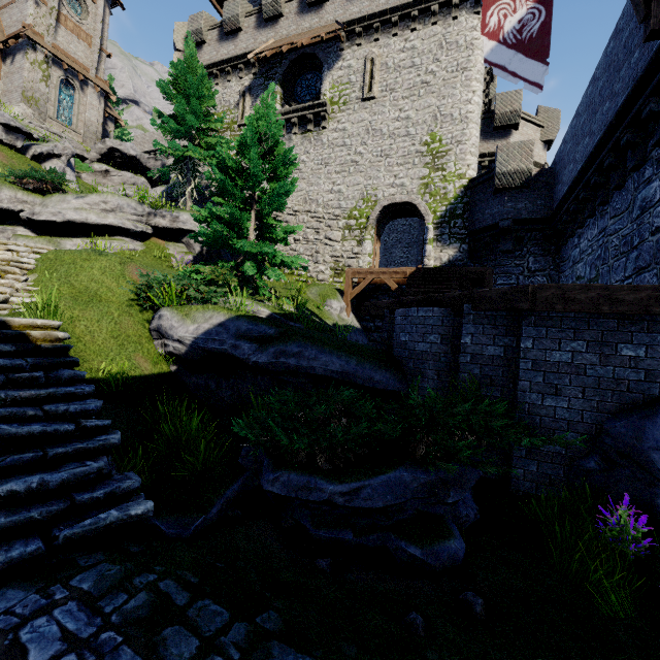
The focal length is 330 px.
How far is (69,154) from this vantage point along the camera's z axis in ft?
70.8

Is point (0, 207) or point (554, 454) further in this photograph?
point (0, 207)

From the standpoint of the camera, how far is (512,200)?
14.0 metres

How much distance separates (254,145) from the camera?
10.8m

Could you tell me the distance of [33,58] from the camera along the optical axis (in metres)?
26.0

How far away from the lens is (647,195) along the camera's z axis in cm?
698

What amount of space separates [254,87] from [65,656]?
26.1 meters

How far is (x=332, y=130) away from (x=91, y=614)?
21310 millimetres

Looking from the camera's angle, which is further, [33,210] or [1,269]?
[33,210]

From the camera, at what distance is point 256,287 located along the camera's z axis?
1186 cm

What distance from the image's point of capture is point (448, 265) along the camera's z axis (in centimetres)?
1600

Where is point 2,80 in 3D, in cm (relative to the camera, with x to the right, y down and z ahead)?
(-2645, -2012, 2666)

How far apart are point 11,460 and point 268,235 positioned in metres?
9.34

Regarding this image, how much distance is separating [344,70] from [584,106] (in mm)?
13607

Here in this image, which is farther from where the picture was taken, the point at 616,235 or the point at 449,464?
the point at 616,235

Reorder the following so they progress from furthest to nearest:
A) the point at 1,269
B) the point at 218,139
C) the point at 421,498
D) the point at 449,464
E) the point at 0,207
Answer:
the point at 218,139 > the point at 0,207 > the point at 1,269 > the point at 421,498 > the point at 449,464

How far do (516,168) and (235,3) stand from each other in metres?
20.8

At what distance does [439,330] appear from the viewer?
687cm

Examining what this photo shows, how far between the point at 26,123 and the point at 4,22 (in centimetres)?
1049

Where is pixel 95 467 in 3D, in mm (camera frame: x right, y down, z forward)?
(-2737, 1606, 3850)

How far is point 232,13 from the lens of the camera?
20844 mm

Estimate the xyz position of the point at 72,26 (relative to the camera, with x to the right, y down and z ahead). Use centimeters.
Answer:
(-2205, -2603, 2828)

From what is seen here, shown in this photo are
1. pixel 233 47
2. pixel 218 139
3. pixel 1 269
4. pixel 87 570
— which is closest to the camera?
pixel 87 570
